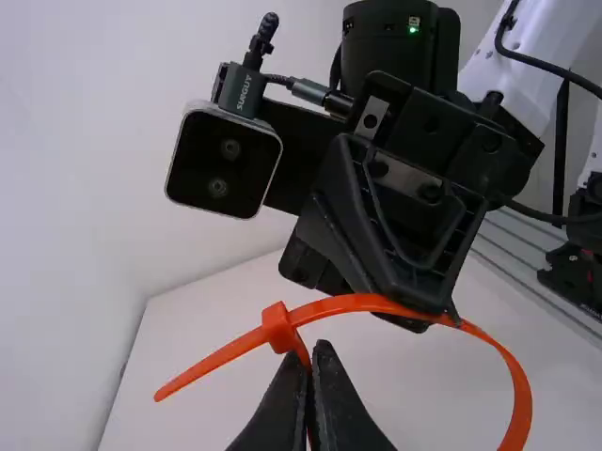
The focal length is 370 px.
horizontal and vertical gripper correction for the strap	0.8 cm to the left / 1.6 cm up
